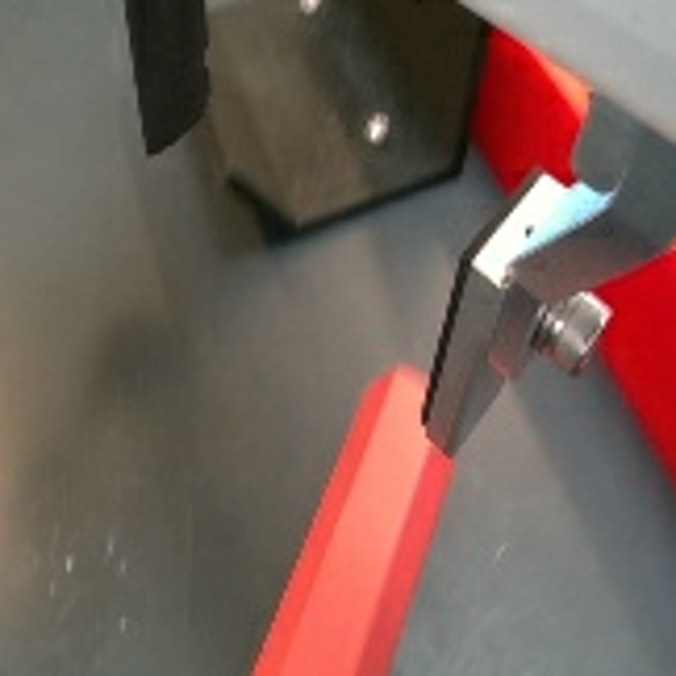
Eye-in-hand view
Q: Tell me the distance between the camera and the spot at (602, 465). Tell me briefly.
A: 23.0 cm, roughly.
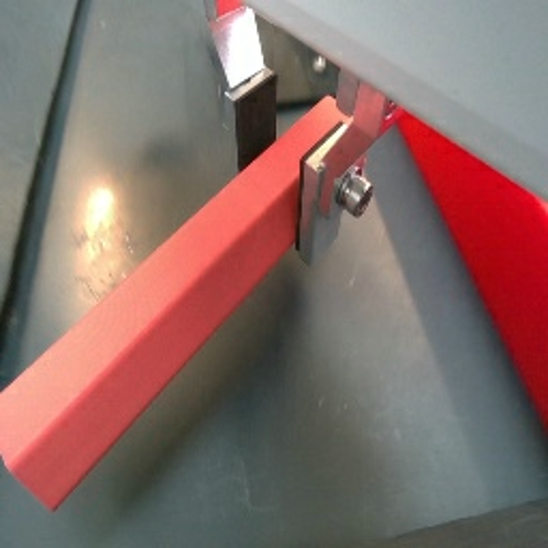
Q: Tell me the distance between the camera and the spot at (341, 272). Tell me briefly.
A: 17.8 cm, roughly.
